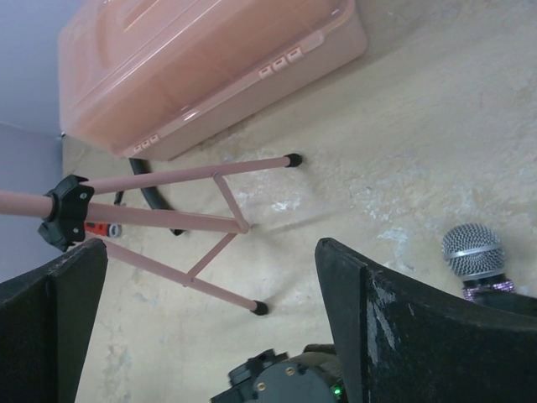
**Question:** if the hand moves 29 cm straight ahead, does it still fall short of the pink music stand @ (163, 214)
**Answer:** no

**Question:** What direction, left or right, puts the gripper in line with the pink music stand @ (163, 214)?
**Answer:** In the photo, the pink music stand @ (163, 214) is found to the left of the gripper.

